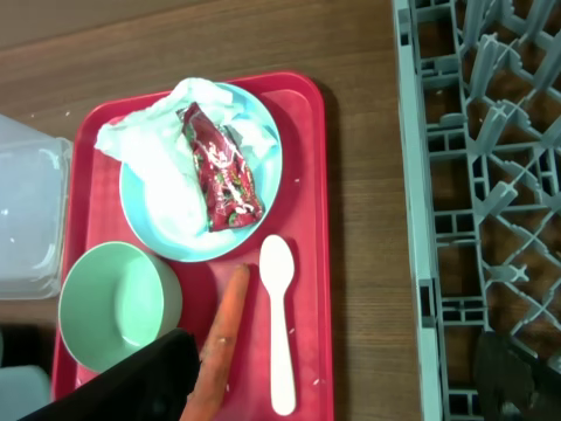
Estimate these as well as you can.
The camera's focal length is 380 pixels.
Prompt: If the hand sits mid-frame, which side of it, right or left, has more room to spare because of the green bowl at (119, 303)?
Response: right

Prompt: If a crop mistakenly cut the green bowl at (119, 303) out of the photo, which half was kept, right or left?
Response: right

